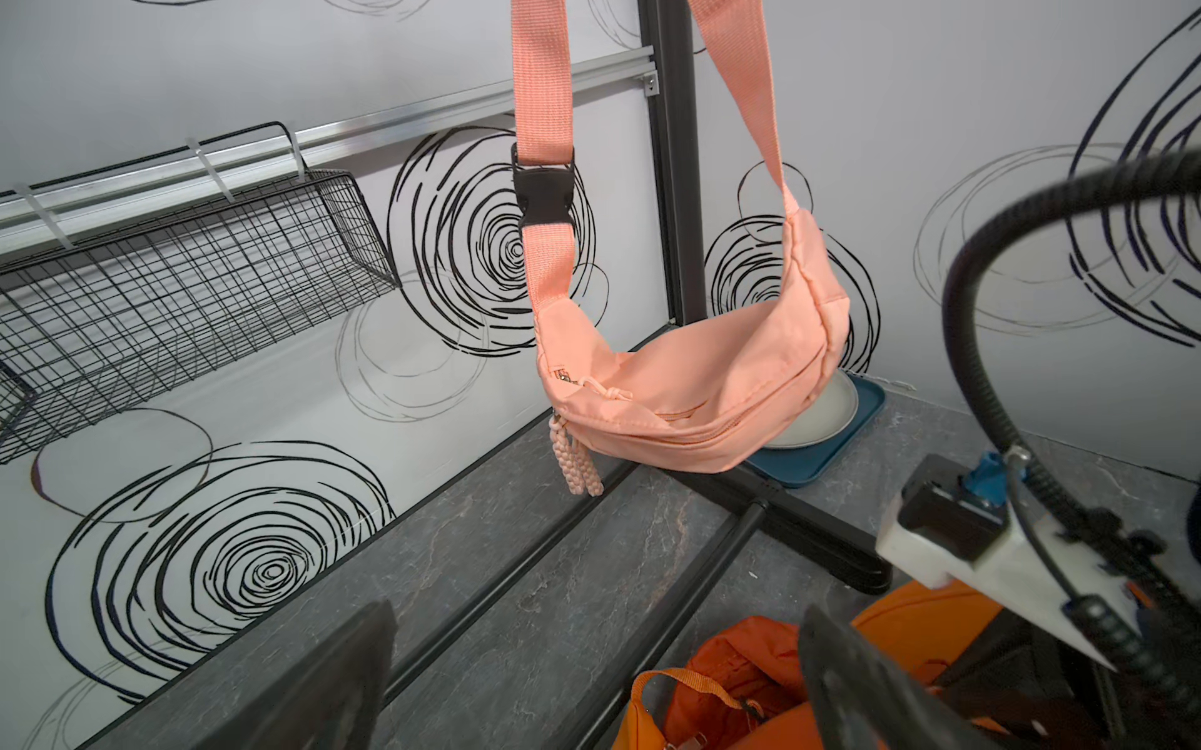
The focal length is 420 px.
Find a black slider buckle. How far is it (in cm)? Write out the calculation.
Location: (544, 185)
Edge pixels: (514, 185), (573, 181)
Size in pixels = √((573 − 514)² + (185 − 181)²) = 59 px
True size ≈ 4.4 cm
Depth = focal length × true size / size in pixels = 420 × 4.4 / 59 = 31.3 cm
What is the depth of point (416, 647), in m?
0.429
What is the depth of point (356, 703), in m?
0.082
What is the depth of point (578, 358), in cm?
35.3
